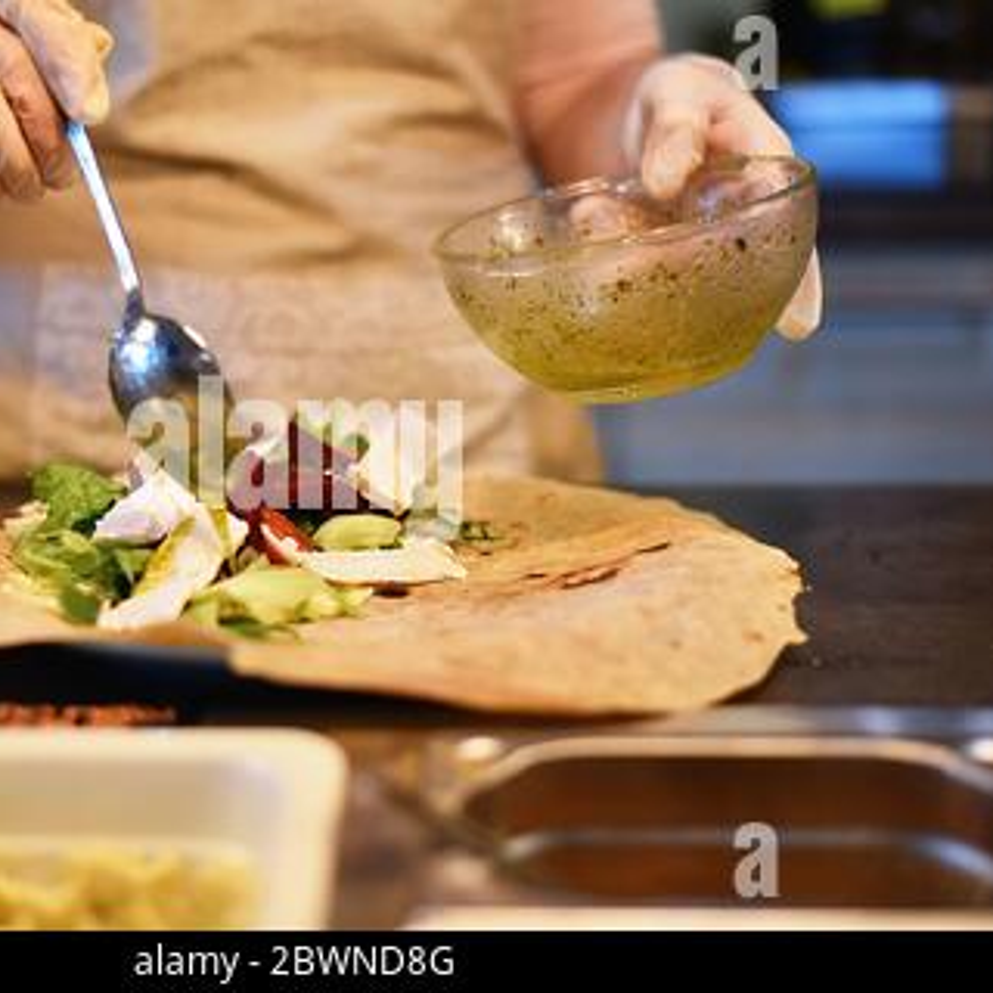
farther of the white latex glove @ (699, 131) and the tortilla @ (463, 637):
the white latex glove
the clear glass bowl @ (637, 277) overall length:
133 millimeters
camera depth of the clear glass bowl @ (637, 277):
1144 millimeters
